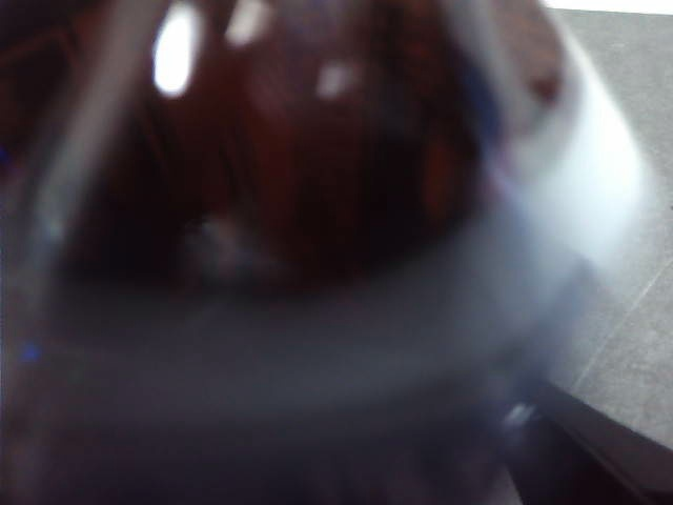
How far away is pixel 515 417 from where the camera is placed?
0.338 ft

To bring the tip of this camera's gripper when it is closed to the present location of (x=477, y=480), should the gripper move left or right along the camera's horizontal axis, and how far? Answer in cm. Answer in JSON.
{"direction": "right", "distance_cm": 3.4}

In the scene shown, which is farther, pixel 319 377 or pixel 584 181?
pixel 584 181

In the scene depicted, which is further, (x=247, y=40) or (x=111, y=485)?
(x=247, y=40)

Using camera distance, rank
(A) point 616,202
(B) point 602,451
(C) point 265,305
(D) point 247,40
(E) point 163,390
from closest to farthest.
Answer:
1. (B) point 602,451
2. (E) point 163,390
3. (C) point 265,305
4. (D) point 247,40
5. (A) point 616,202

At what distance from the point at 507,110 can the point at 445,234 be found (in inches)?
4.01

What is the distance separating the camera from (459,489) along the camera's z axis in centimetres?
12.5

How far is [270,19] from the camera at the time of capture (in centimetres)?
22.9

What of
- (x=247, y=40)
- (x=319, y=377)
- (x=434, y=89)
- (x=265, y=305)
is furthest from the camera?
(x=434, y=89)

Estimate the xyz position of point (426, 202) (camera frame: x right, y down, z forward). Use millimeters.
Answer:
(36, -22, 210)

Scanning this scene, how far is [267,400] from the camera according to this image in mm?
149

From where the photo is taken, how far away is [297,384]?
154mm

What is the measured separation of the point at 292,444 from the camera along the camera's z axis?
0.435 feet

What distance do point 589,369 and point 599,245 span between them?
77 millimetres

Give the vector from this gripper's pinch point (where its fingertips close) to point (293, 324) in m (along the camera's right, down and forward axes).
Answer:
(-0.020, -0.003, 0.050)

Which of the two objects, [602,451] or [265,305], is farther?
[265,305]

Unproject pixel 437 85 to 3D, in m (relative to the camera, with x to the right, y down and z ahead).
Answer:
(0.050, -0.088, 0.254)

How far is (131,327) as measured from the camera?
0.567 ft

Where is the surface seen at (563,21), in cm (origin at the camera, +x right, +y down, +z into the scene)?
(21.8, -22.9, 47.6)

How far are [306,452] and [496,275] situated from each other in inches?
3.94

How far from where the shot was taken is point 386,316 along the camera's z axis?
0.576 feet

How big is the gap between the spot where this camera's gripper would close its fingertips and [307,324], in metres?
0.052

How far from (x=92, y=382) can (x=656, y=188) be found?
0.322m

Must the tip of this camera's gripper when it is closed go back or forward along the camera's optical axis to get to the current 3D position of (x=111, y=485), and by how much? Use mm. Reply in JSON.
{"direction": "back", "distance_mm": 41}

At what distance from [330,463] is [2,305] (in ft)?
0.476

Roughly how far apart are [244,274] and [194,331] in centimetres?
3.0

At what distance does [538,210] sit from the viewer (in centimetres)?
21.0
